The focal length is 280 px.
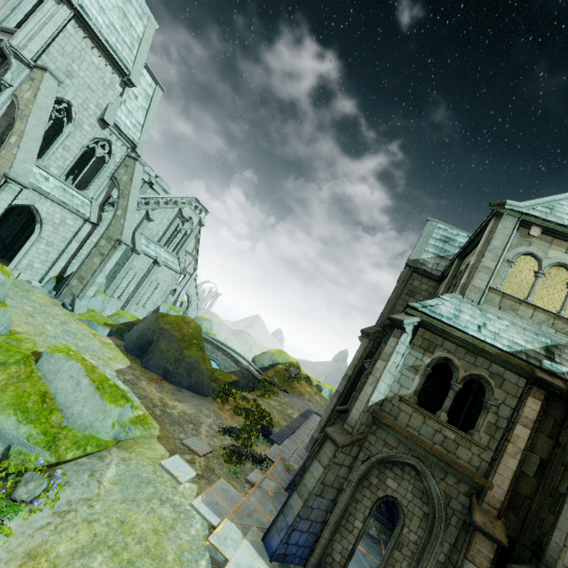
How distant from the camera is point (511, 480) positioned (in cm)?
769

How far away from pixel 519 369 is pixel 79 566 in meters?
11.8

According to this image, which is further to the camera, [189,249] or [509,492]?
[189,249]

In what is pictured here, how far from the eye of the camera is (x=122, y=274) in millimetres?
25891

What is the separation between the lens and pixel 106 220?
24000mm

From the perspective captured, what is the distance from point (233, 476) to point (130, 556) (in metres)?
5.40

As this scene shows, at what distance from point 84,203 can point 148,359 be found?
12.9m

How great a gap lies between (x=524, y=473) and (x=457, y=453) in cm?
169

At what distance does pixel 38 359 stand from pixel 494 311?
1592 cm

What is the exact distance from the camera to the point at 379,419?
8.81 metres

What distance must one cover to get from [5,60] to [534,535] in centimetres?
3219

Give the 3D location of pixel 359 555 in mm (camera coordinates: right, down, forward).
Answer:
(2805, 10024, 10500)

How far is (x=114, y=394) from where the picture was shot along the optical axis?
10016 millimetres

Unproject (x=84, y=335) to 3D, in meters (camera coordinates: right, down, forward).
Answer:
(-11.60, 2.97, 16.53)

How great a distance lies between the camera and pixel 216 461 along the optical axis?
450 inches

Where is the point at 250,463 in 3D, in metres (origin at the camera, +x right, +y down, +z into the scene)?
(-1.50, 8.10, 12.80)

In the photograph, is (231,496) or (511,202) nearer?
(231,496)

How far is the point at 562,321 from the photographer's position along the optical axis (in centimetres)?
959

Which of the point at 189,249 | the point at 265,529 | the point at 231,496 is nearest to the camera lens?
the point at 265,529

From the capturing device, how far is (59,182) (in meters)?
19.2

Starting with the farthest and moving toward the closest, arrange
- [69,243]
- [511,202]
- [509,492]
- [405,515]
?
[69,243], [511,202], [405,515], [509,492]

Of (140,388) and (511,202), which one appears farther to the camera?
(140,388)

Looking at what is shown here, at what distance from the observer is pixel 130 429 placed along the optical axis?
34.0 ft
